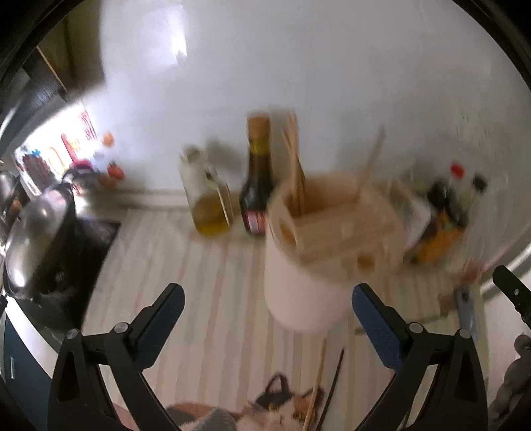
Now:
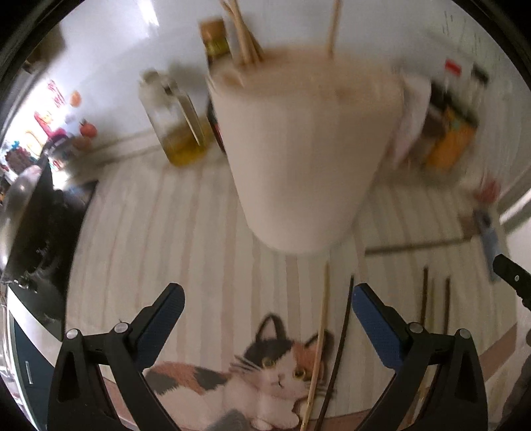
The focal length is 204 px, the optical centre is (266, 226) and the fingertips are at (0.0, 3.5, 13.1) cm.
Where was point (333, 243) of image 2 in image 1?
[332, 323]
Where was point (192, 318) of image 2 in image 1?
[214, 370]
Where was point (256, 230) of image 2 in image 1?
[273, 310]
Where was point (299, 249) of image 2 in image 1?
[305, 328]
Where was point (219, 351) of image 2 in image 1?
[235, 396]
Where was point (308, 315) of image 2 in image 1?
[307, 377]
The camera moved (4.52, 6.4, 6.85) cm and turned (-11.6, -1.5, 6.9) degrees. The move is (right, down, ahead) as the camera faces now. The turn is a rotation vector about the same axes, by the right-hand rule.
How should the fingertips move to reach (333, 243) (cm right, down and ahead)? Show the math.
In image 1: (332, 323)
Lens distortion: too large to triangulate
Estimated depth ≈ 25.1 cm
Right of the camera ≈ 8.6 cm
Down from the camera ≈ 2.1 cm
Offset = (right, down, depth) − fingertips = (8.6, 2.1, 25.1) − (0.0, 3.5, 13.1) = (8.6, -1.4, 12.0) cm
If I closed now, would that point be between the fingertips? no
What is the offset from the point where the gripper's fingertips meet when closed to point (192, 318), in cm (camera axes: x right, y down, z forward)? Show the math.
In image 1: (214, 370)
Lens distortion: significant, but it mostly cancels in the depth
Corrected for the turn = (214, 370) rotated by (11.6, 1.5, -6.9) degrees = (238, 319)
Shift in x = 238 − 192 = 46 px
Pixels from centre = 238 − 266 = -28 px
Depth = (focal length × move right − pixels from centre × move ahead) ÷ shift = (204 × 4.52 − (-28) × 6.85) ÷ 46 = (922.08 − (-191.8)) ÷ 46 = 1113.88 ÷ 46 = 24.2 cm
Right of the camera ≈ -10.0 cm
Down from the camera ≈ 12.5 cm
Offset = (right, down, depth) − fingertips = (-10.0, 12.5, 24.2) − (0.0, 3.5, 13.1) = (-10.0, 9.0, 11.1) cm
If I closed now, would that point be between the fingertips? no
